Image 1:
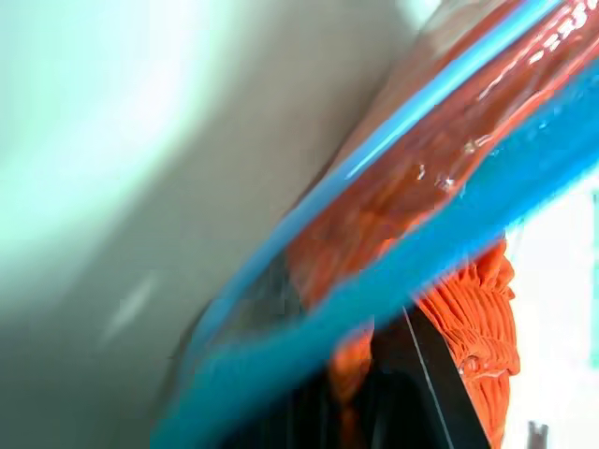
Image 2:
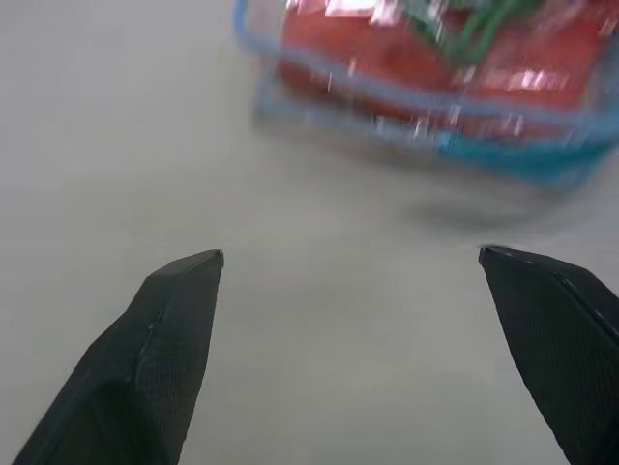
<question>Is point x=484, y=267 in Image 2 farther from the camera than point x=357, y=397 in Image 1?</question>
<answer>Yes.</answer>
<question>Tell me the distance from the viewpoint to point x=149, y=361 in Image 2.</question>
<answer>Around 5.9 centimetres.</answer>
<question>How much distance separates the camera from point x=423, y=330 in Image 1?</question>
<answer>Around 6.7 centimetres.</answer>
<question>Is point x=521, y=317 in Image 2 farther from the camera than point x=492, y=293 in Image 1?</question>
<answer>No.</answer>
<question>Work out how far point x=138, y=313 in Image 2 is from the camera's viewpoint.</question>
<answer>Around 6.4 centimetres.</answer>
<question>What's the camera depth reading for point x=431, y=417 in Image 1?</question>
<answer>Around 5.4 centimetres.</answer>
